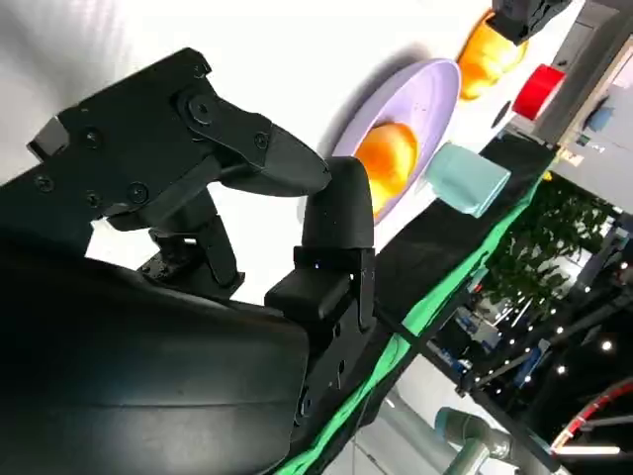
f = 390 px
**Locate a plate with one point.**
(435, 93)

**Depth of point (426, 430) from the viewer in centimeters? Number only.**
164

